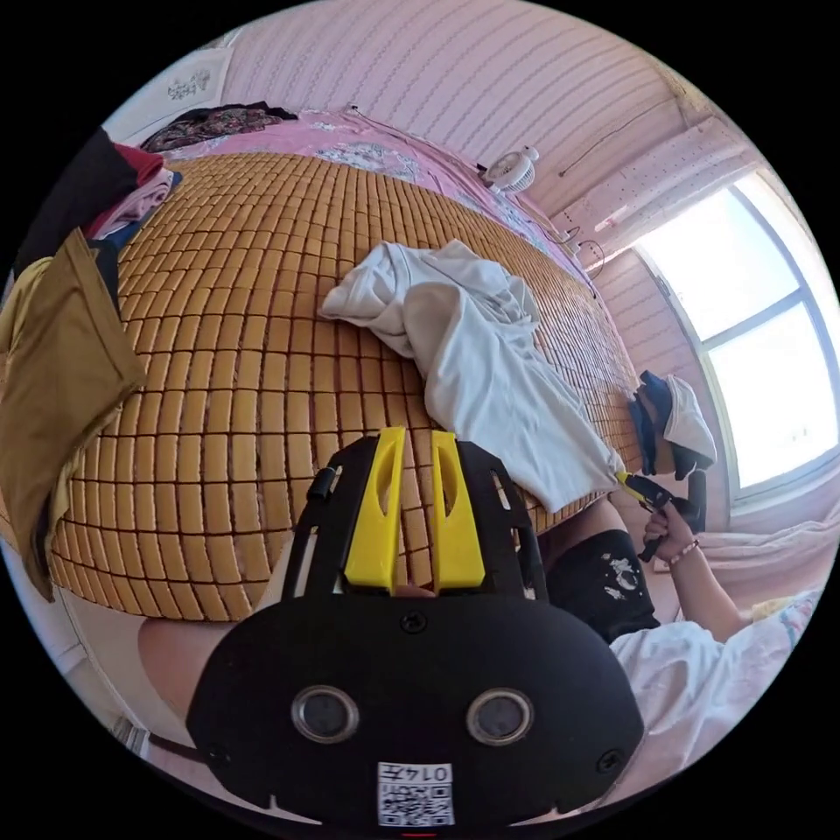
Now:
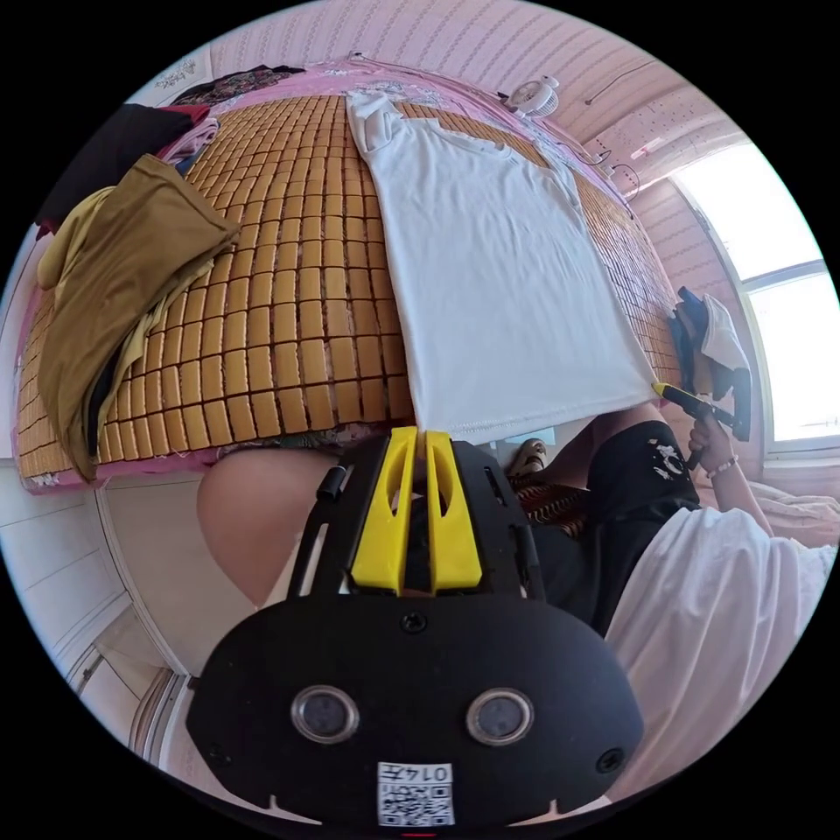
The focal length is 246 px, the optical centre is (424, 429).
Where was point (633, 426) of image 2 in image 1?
[590, 538]
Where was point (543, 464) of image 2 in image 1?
hidden
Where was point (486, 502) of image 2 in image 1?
on the gripper
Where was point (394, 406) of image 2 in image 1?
hidden
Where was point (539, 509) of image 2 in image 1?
hidden
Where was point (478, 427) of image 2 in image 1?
hidden
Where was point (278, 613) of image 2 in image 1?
on the gripper
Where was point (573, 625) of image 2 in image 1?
on the gripper
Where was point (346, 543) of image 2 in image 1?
on the gripper
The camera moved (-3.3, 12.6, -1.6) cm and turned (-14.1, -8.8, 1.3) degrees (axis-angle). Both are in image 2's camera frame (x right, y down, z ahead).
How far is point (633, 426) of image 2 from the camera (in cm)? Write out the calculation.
Match in image 1: (590, 538)
Lens distortion: too large to triangulate
Depth by eye ≈ 40.5 cm
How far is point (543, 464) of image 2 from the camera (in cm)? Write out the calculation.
Match in image 1: hidden, so can't triangulate
Depth by eye ≈ 82.5 cm
